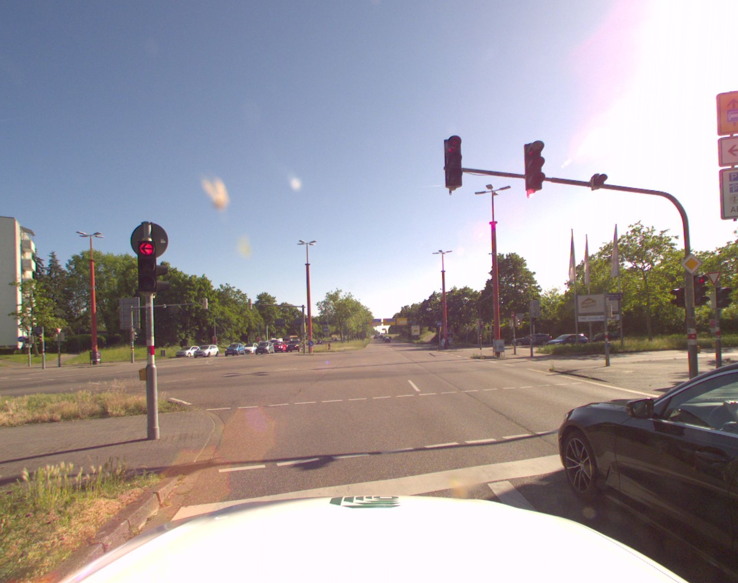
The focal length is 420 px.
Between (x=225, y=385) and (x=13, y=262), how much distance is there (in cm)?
6057

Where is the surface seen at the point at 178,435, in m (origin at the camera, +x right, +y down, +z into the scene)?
(-3.19, 2.39, 6.77)

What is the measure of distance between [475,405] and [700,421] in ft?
22.8

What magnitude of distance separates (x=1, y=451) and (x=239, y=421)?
3582 millimetres

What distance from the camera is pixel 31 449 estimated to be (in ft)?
19.7

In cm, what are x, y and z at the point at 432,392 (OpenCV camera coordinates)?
(183, 287, 1186)

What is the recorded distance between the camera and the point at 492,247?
32680 millimetres

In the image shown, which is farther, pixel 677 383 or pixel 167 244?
pixel 167 244

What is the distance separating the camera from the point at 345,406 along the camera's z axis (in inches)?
379

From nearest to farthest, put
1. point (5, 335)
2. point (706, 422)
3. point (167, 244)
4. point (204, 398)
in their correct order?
point (706, 422) → point (167, 244) → point (204, 398) → point (5, 335)

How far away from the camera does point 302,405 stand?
9.69 m

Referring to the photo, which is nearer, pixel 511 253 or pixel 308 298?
pixel 308 298

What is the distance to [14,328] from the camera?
182 ft

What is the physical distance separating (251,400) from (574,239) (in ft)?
107

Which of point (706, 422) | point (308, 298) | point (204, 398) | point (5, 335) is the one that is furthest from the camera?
point (5, 335)

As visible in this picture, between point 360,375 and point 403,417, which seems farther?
point 360,375

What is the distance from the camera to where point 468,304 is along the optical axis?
2869 inches

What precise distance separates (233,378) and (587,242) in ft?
109

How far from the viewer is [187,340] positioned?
6710 cm

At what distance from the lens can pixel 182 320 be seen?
68277 mm

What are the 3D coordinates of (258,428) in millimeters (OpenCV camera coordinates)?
(-1988, 2425, 7290)

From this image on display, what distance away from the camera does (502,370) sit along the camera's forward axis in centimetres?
1835

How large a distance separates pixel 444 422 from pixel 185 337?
2649 inches
